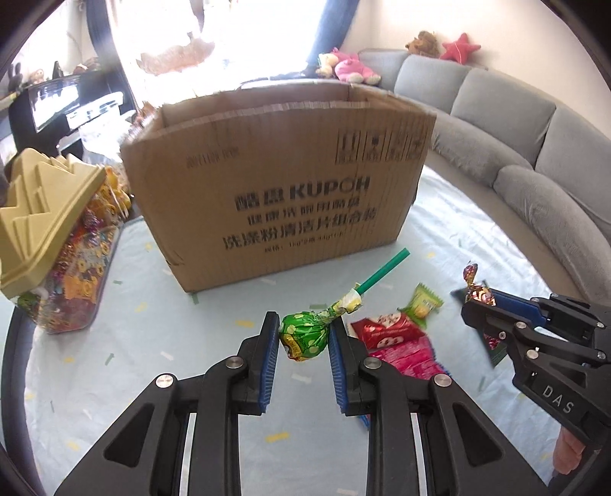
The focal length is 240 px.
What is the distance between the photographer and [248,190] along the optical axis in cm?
14.5

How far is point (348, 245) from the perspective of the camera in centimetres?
22.4

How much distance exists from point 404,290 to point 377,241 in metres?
0.06

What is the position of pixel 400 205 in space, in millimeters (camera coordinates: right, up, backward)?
(92, 51, -204)

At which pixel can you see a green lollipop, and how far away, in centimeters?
(306,338), 10.7 centimeters

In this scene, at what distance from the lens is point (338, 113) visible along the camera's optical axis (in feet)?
0.40

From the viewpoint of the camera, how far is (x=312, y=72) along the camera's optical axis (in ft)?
5.41

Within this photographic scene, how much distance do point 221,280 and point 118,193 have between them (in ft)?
0.94

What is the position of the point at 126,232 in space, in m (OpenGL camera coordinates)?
(-0.253, 0.039, -0.268)

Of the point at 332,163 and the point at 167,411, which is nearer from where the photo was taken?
the point at 167,411

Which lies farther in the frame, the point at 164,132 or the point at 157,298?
the point at 157,298

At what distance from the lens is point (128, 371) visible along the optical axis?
0.477 feet

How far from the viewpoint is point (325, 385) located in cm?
15.2

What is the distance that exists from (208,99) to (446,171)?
1.00m

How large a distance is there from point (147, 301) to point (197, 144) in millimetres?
166

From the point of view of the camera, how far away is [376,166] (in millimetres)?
161

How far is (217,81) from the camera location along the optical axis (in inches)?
108.83

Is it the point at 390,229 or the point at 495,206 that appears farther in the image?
the point at 495,206

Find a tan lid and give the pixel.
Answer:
(46, 244)
